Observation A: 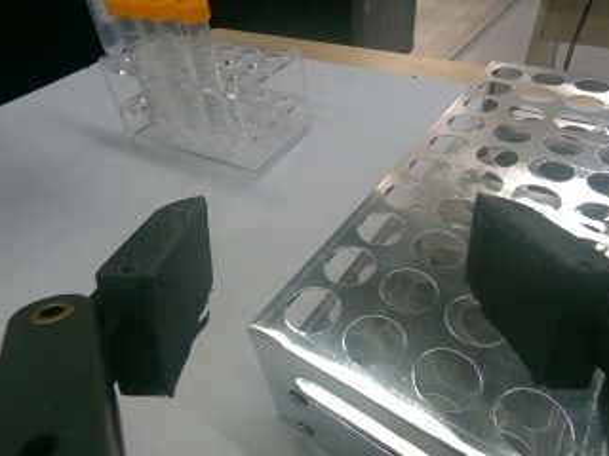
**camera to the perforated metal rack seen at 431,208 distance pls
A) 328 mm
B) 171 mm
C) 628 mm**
B

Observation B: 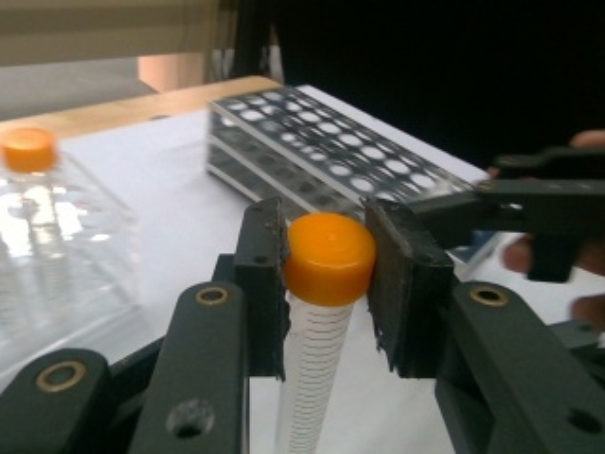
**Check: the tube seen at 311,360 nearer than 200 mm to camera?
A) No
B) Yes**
B

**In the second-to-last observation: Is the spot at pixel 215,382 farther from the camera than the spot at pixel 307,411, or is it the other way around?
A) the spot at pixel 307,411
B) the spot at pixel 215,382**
B

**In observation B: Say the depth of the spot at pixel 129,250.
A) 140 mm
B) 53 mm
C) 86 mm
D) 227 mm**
D

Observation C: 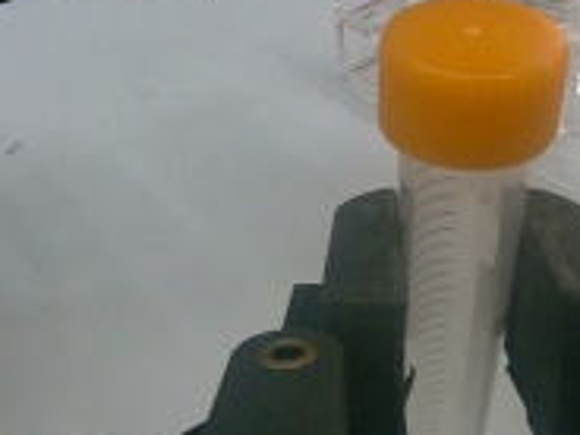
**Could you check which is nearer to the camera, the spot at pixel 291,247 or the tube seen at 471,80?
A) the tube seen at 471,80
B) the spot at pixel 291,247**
A

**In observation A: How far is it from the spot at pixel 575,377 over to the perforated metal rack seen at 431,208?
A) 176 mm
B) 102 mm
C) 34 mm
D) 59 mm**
B

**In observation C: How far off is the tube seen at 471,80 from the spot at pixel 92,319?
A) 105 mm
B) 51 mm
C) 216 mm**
C

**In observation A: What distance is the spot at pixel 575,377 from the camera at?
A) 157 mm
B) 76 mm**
B

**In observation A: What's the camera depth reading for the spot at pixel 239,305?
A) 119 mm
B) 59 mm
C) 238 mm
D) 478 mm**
C

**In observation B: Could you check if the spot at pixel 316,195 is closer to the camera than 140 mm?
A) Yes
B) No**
B

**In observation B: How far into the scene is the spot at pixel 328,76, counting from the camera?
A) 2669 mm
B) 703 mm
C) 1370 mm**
C

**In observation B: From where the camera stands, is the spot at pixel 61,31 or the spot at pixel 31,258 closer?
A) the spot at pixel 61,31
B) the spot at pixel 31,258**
B

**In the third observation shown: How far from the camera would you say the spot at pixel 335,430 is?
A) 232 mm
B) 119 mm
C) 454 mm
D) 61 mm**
D

